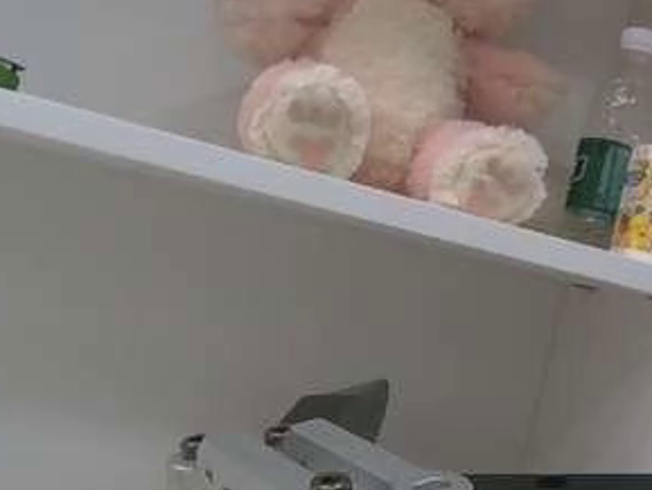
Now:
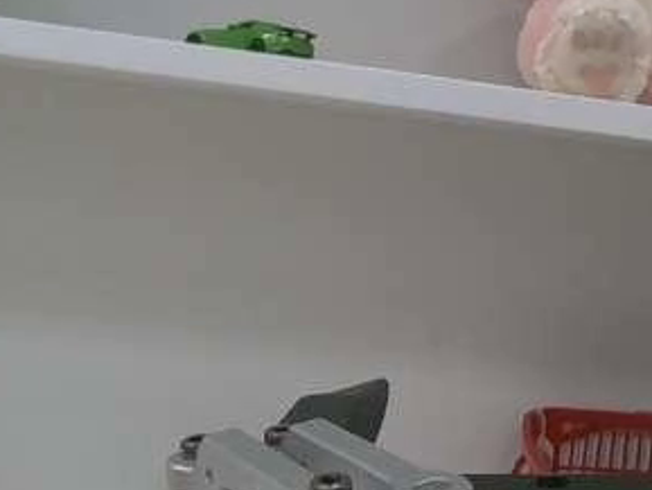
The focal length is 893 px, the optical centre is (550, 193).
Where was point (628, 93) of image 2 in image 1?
[341, 170]
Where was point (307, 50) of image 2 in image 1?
[11, 82]
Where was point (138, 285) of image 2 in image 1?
out of view
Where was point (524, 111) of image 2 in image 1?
[227, 171]
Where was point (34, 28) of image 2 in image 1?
out of view
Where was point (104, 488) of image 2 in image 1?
out of view
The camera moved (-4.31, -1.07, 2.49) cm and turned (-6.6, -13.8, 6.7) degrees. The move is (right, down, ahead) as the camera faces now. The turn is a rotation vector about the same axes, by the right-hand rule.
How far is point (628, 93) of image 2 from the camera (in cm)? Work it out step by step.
Same point in image 1: (341, 170)
Lens distortion: small
Without the rotation = (341, 170) rotated by (6.6, 13.8, -6.7) degrees = (552, 80)
Shift in x = 552 − 628 = -76 px
Pixels from centre = 552 − 550 = 2 px
Depth = (focal length × move right − pixels from centre × move ahead) / shift = (893 × (-4.31) − 2 × 2.49) / (-76) = (-3848.83 − 4.98) / (-76) = -3853.81 / (-76) = 50.7 cm
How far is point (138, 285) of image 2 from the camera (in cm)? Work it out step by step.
Same point in image 1: out of view, so can't triangulate
Depth ≈ 67.8 cm
